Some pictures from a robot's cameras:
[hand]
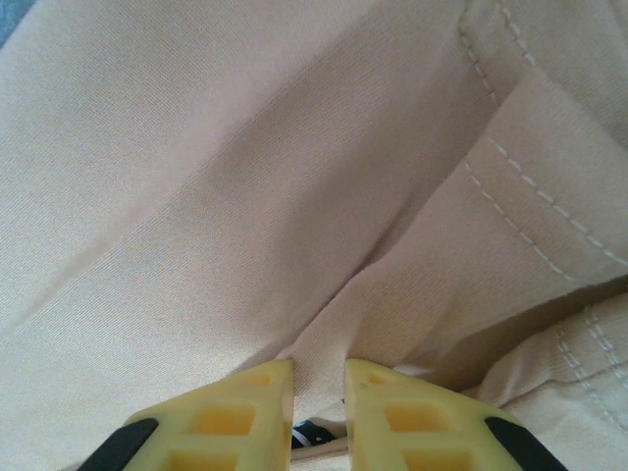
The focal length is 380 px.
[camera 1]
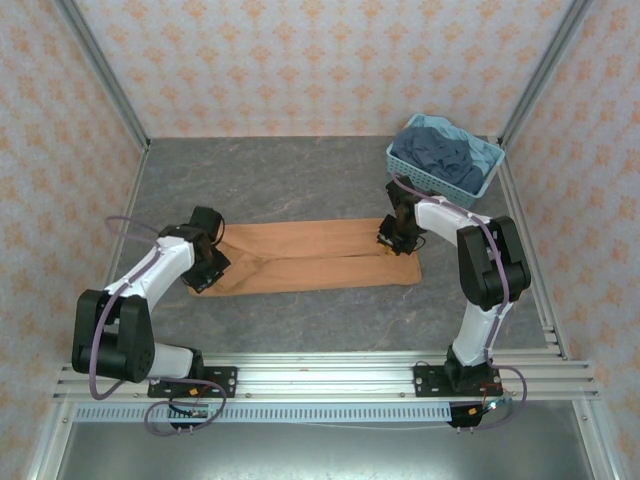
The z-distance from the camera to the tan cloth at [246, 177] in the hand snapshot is 0.087 meters.
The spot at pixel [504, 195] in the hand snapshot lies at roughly 0.073 meters from the camera.
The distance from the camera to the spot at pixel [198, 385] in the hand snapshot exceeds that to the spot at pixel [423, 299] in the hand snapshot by 0.037 meters.
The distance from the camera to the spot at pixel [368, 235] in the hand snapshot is 0.087 meters.
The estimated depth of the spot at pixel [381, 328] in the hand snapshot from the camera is 0.088 meters.
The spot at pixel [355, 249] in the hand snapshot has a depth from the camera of 0.089 meters.
